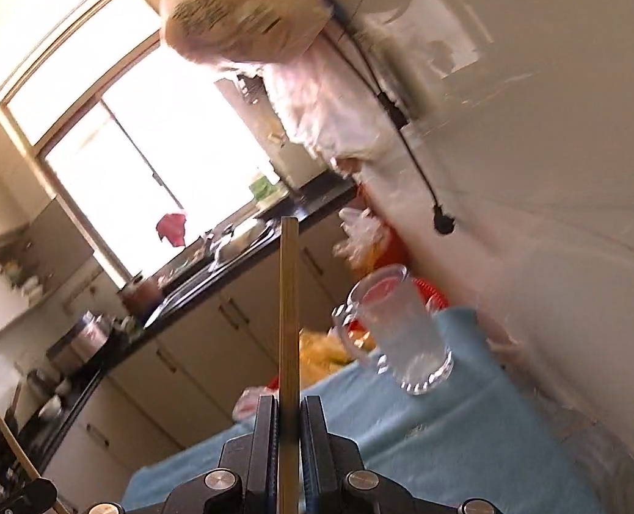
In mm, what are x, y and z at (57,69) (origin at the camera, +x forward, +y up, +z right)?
(1695, 1245, -1533)

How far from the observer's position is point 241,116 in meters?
1.821

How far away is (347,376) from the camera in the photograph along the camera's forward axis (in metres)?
0.571

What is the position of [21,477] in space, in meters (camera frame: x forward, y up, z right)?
(0.840, -0.750, -1.043)

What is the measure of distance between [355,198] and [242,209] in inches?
31.85

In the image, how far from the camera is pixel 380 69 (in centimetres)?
47.7

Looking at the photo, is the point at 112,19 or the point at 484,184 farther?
the point at 112,19

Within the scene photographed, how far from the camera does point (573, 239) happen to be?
30.7 centimetres

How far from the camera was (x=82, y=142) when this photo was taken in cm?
185.7

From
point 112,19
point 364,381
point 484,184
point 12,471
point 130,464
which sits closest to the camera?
point 484,184

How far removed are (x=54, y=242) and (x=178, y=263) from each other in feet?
2.654

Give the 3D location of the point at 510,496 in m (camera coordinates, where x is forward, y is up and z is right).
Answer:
(0.256, -0.207, 0.184)

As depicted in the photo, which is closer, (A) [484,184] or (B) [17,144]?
(A) [484,184]

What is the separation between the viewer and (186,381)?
1.583 meters

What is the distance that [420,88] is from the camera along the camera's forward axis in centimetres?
43.5

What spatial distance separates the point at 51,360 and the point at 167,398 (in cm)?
64.6

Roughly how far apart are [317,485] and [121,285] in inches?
87.88

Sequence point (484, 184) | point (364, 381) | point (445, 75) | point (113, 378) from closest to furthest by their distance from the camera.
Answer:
1. point (445, 75)
2. point (484, 184)
3. point (364, 381)
4. point (113, 378)

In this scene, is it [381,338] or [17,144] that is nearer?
[381,338]

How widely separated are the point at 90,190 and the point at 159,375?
1.212m

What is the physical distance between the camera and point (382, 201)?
1.166 meters

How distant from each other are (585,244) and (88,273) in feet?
7.567

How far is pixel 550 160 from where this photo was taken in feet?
0.923
